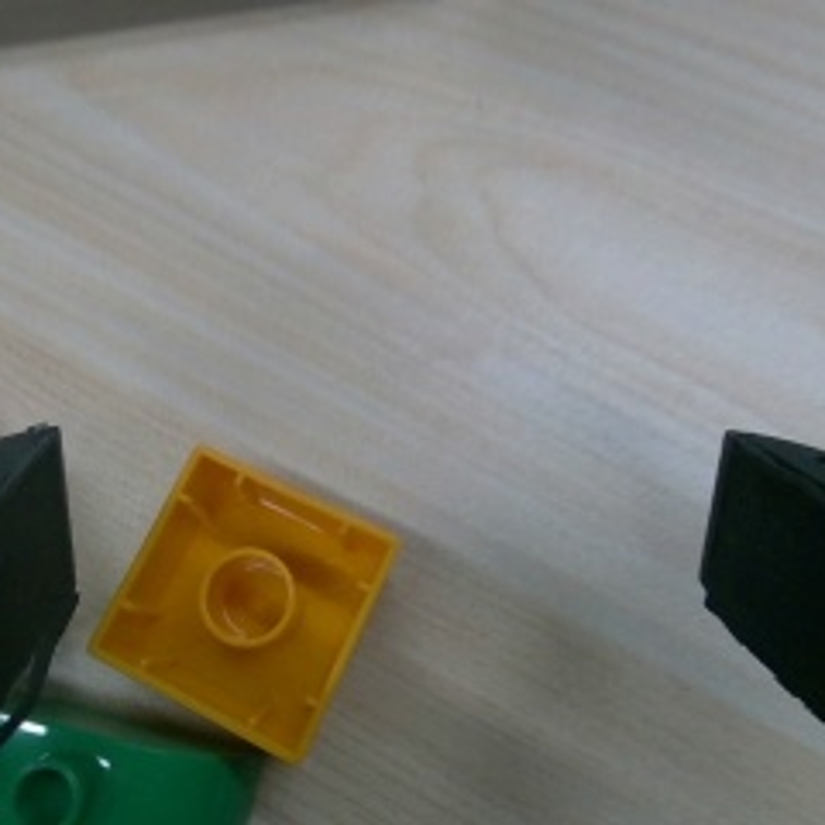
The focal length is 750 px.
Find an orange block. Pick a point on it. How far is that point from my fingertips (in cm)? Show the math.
Where the fingertips would meet: pixel (377, 455), depth ≈ 11.2 cm
Orange block: pixel (235, 617), depth ≈ 10.5 cm
Ahead = object depth − fingertip depth = 10.5 − 11.2 = -0.7 cm
Right of the fingertips ≈ -2.0 cm
Down from the fingertips ≈ 2.2 cm
Distance = √(ahead² + right² + down²) = √((-0.7)² + (-2.0)² + 2.2²) = 3.1 cm
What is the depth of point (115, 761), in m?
0.097
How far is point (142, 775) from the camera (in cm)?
9.8
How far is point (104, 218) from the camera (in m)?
0.145
